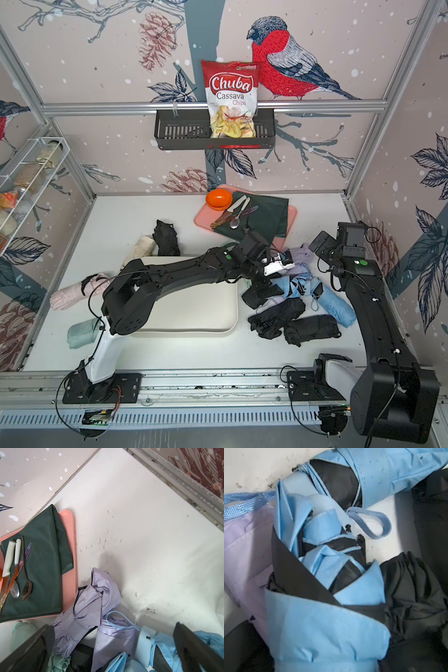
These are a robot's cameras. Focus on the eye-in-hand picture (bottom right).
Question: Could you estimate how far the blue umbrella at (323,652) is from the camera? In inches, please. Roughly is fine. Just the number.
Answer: 4

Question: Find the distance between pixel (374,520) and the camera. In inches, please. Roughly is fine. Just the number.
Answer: 9

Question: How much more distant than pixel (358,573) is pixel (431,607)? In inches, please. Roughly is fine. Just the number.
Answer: 1

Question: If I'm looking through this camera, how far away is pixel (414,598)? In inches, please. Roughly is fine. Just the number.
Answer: 6

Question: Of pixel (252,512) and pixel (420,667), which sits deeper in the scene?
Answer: pixel (252,512)

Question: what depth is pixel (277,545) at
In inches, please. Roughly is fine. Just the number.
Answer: 5

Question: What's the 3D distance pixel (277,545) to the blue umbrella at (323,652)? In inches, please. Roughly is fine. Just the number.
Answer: 2

